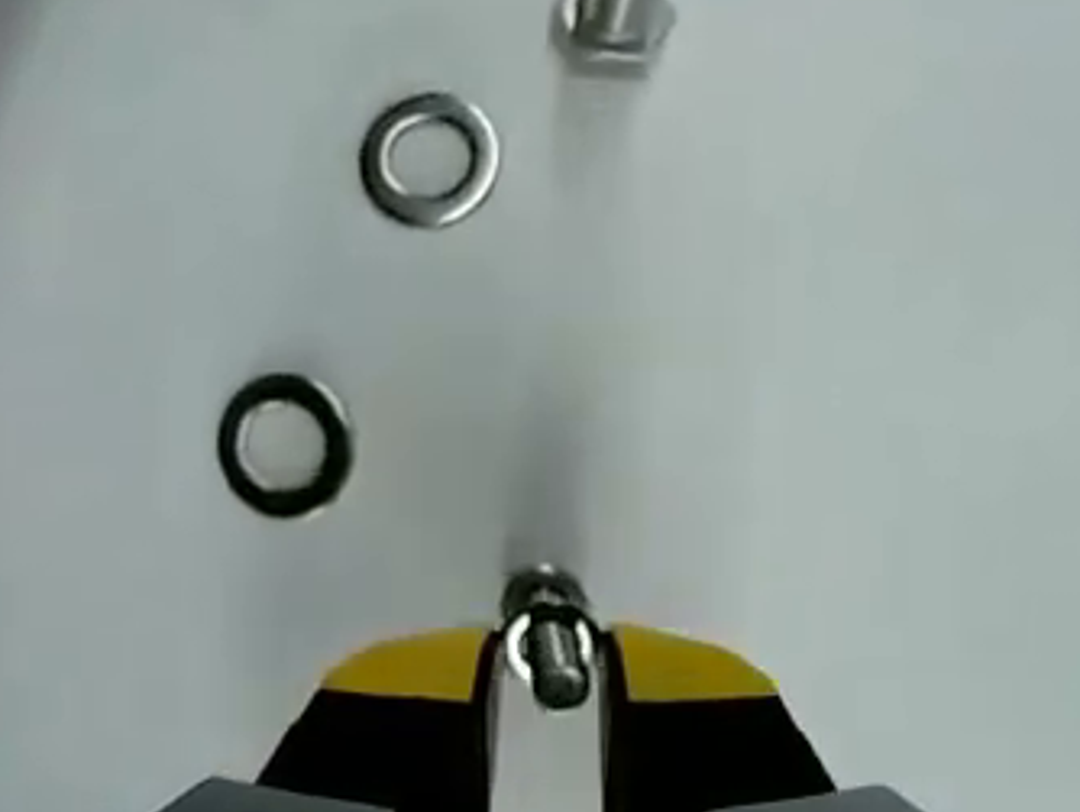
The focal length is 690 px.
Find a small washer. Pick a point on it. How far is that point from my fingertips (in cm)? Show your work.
Where the fingertips would meet: at (538, 640), depth ≈ 12.5 cm
Small washer: at (434, 108), depth ≈ 17.4 cm
Ahead = object depth - fingertip depth = 17.4 - 12.5 = 4.9 cm
Right of the fingertips ≈ -2.6 cm
Down from the fingertips ≈ -11.9 cm
Total distance = sqrt(ahead^2 + right^2 + down^2) = sqrt(4.9^2 + (-2.6)^2 + (-11.9)^2) = 13.1 cm
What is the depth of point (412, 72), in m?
0.18
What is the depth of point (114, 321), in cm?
16.6
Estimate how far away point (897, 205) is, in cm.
17.4
